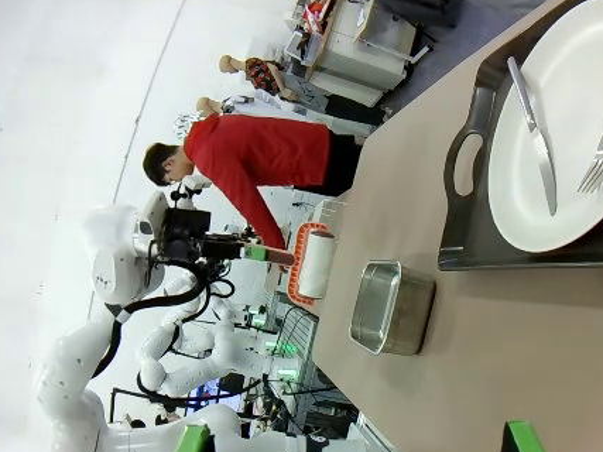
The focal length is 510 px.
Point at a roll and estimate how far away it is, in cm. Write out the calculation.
Location: (321, 242)
Endpoints: (309, 295), (324, 231)
Apparent span = √((324 - 309)² + (295 - 231)²) = 66 px
True span ≈ 10.7 cm
Depth = focal length · true span / apparent span = 510 · 10.7 / 66 = 82.7 cm
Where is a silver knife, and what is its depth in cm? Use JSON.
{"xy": [544, 157], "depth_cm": 45.4}
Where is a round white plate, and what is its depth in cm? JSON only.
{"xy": [566, 71], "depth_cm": 44.7}
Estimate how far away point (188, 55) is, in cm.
443.7
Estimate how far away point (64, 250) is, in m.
4.384
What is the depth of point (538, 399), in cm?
42.0
